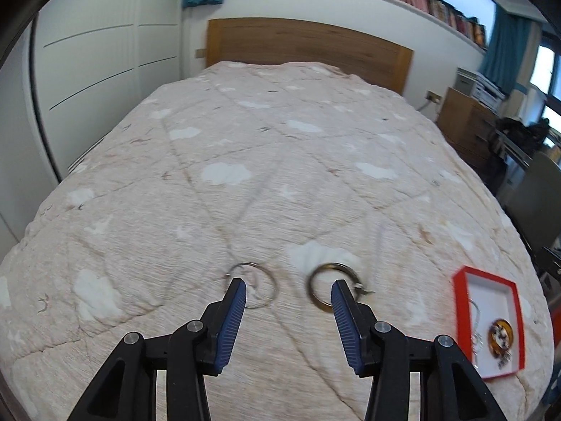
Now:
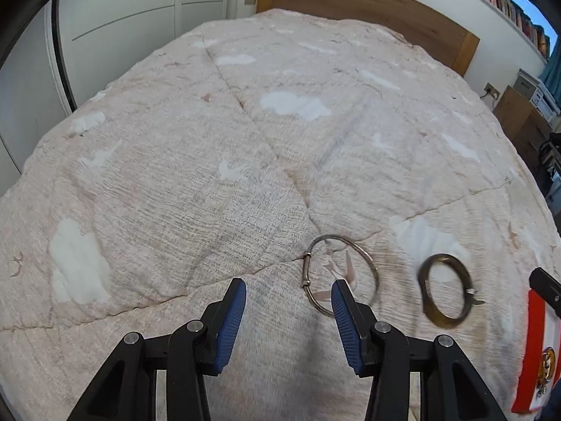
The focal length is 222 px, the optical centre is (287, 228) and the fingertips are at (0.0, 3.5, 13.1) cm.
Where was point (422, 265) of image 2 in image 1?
[309, 272]
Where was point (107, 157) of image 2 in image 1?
[105, 227]
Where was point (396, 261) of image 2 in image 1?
[287, 272]
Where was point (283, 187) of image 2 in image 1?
[214, 238]
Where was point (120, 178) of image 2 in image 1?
[117, 241]
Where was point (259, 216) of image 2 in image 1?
[199, 257]
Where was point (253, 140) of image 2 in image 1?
[196, 209]
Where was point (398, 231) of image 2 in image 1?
[291, 253]
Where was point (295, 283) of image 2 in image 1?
[220, 291]
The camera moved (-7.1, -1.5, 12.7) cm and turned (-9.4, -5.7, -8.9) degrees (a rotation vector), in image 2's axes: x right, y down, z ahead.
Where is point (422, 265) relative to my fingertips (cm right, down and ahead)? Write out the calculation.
Same point in image 1: (309, 272)
Lens distortion: too large to triangulate
Depth: about 17.6 cm
Right of the camera: about 12.4 cm
Down from the camera: about 3.4 cm
Offset = (right, down, depth) - fingertips = (12.4, 3.4, 17.6) - (0.0, 3.5, 13.1) = (12.4, -0.1, 4.5) cm
Would closing now pinch that exact spot? no
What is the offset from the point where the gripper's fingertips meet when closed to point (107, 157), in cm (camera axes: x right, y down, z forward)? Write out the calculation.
Same point in image 1: (105, 227)
Lens distortion: too large to triangulate
Depth: about 18.2 cm
Right of the camera: about -20.8 cm
Down from the camera: about -8.1 cm
Offset = (right, down, depth) - fingertips = (-20.8, -8.1, 18.2) - (0.0, 3.5, 13.1) = (-20.8, -11.6, 5.1) cm
Would closing now pinch that exact spot? no
